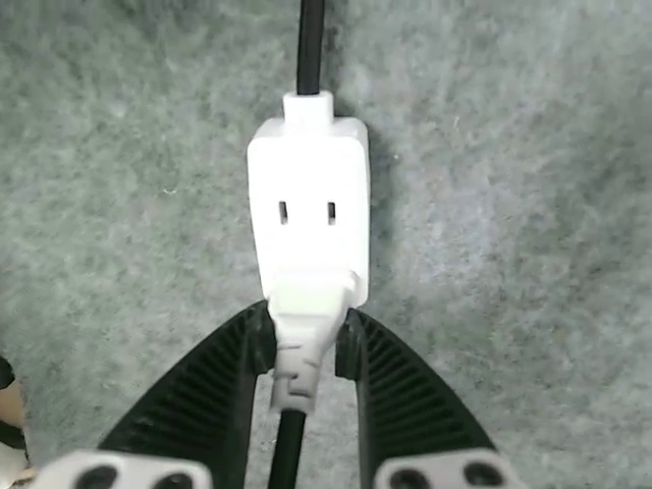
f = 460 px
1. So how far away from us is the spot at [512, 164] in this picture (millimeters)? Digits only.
110
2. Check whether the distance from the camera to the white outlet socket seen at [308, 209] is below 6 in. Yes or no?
Yes.
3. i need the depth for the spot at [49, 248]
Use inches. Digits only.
5.9
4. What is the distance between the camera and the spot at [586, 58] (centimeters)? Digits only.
9.6
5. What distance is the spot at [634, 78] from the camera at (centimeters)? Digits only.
9.6
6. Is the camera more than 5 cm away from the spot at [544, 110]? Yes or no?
Yes.
